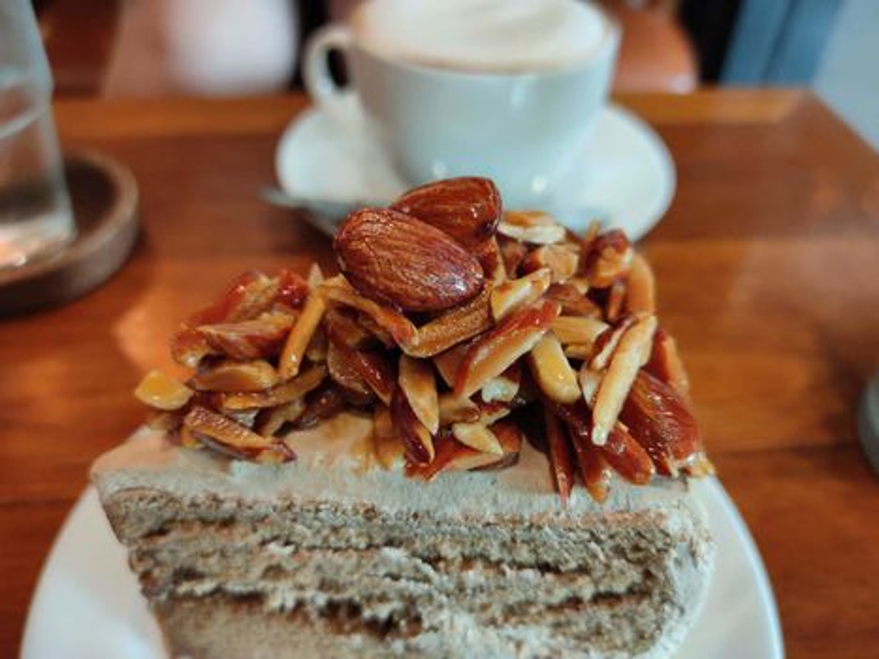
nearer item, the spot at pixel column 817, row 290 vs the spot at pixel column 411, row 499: the spot at pixel column 411, row 499
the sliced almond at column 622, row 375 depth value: 198 mm
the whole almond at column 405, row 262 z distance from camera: 194 mm
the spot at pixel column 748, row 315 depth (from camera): 280 mm
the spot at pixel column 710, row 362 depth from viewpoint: 267 mm
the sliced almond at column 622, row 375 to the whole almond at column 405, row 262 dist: 36 mm
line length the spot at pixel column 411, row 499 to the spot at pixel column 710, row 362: 92 mm
